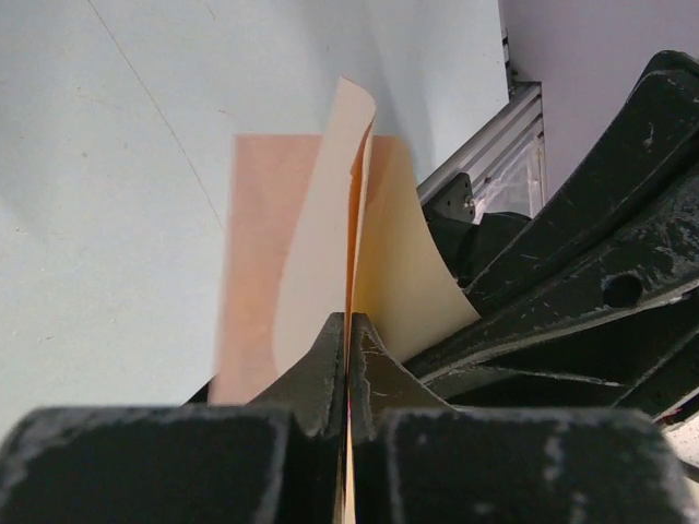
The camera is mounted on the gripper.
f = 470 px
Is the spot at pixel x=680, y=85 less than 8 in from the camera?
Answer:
Yes
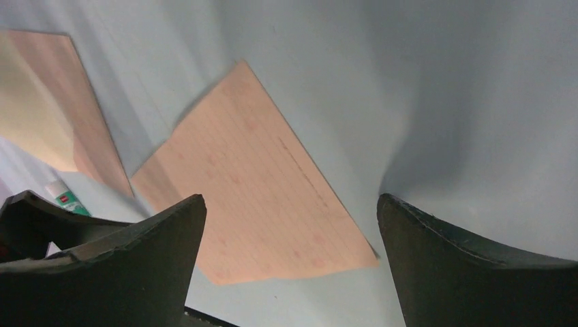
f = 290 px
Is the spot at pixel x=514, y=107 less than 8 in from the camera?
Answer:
Yes
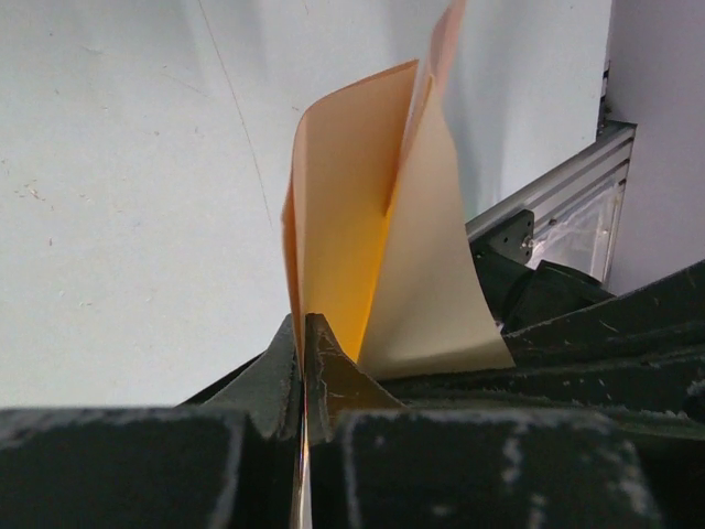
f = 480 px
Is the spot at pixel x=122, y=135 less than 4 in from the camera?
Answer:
No
